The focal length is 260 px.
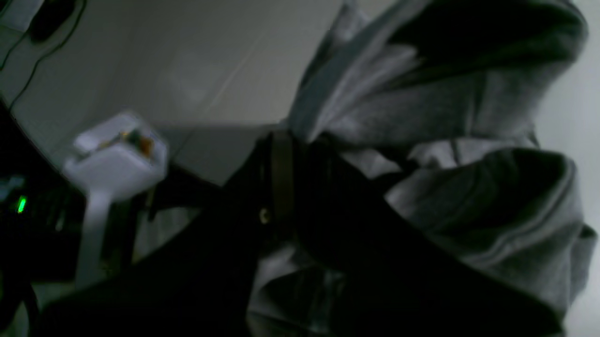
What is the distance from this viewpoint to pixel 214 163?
0.252 meters

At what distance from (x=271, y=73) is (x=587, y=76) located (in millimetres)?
265

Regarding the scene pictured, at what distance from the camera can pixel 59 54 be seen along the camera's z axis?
340mm

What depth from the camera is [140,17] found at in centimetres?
32.5

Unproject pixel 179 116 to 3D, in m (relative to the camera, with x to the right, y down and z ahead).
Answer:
(-0.130, -0.056, 0.273)

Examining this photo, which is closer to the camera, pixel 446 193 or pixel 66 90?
pixel 446 193

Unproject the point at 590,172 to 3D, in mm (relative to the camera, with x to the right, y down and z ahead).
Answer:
(207, 2, 179)

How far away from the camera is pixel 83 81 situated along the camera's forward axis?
31.5cm

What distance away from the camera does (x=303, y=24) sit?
0.270m

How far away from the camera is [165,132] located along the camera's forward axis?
0.272 m

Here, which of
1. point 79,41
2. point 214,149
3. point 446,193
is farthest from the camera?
point 79,41

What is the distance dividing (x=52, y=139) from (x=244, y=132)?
0.809 feet

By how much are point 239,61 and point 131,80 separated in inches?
5.35

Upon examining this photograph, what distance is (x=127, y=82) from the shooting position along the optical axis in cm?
30.0

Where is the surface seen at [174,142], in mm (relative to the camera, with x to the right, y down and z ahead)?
(-132, -27, 267)

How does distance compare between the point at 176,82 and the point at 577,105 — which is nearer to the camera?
the point at 577,105

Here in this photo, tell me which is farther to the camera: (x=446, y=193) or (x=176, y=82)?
(x=176, y=82)

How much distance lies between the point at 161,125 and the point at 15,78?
0.267m

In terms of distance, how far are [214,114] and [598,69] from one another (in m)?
0.331

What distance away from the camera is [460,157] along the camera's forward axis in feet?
0.607

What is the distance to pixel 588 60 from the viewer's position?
7.88 inches

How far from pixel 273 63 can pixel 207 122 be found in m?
0.091

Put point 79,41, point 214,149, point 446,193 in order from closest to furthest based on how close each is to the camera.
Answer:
point 446,193, point 214,149, point 79,41
